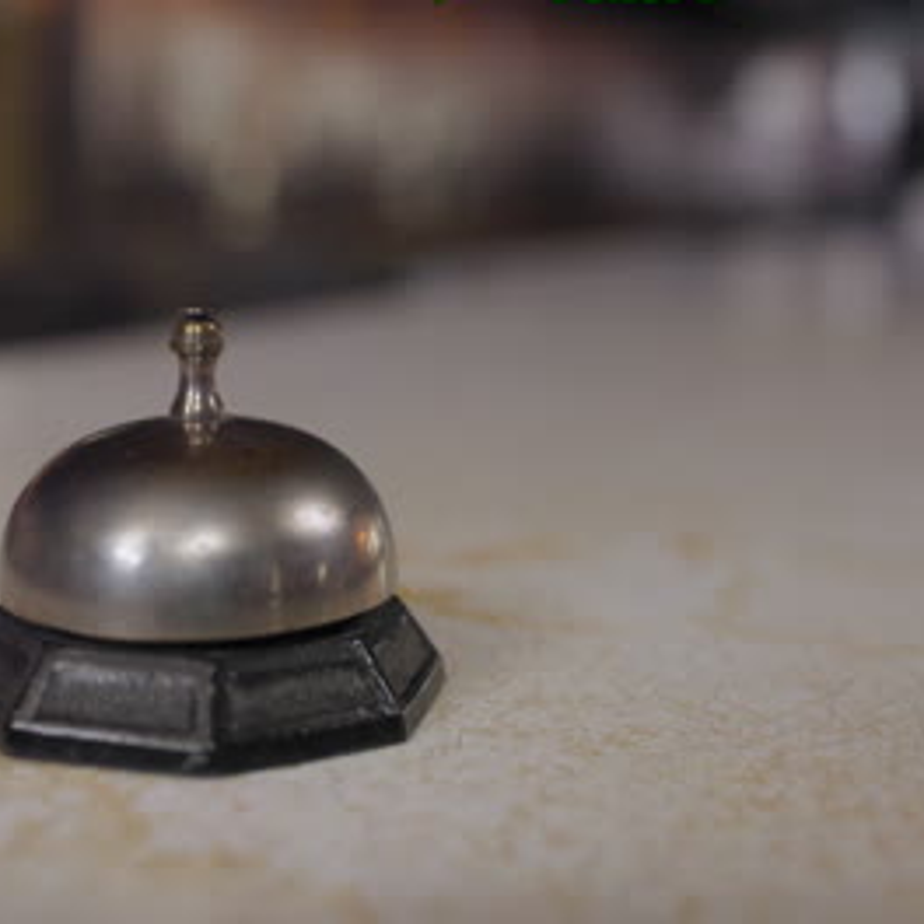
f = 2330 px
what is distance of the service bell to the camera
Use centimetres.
Estimated at 38 cm.
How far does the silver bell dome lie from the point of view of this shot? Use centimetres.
Approximately 39 cm.
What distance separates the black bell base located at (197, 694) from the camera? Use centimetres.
It's roughly 38 cm from the lens.
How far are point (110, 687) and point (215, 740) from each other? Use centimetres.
Roughly 2 cm.
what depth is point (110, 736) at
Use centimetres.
Around 39 cm.
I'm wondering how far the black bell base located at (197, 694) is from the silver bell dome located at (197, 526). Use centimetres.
Roughly 3 cm in a straight line.
